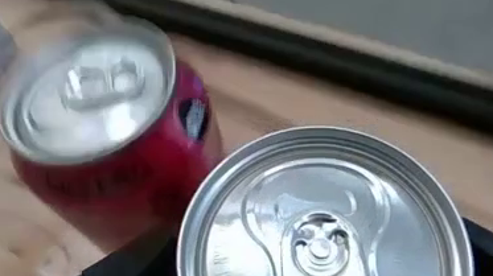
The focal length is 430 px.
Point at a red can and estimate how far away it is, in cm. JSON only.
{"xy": [109, 126], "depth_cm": 11.8}
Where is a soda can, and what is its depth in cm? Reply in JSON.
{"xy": [325, 263], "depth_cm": 7.9}
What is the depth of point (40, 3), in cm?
36.5
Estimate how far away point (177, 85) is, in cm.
12.5
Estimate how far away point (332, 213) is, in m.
0.084
